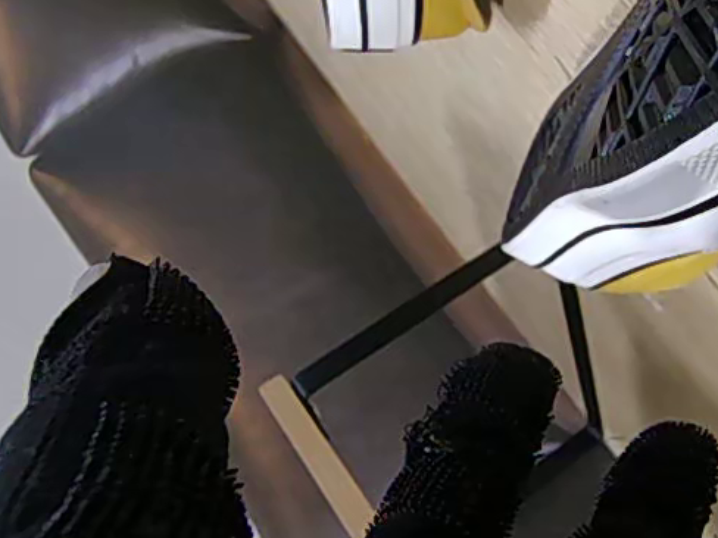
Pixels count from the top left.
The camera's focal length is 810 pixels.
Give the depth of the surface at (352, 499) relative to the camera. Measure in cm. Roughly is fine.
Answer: That's 36 centimetres.
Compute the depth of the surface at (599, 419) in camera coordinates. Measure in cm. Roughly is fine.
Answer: About 48 centimetres from the camera.
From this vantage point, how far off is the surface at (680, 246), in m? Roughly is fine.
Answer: 0.14 metres, roughly.
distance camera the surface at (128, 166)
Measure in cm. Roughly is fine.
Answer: The depth is 62 centimetres.
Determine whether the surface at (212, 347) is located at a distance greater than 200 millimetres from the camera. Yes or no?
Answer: no
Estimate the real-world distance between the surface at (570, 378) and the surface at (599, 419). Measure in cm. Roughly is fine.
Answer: Close to 3 centimetres.
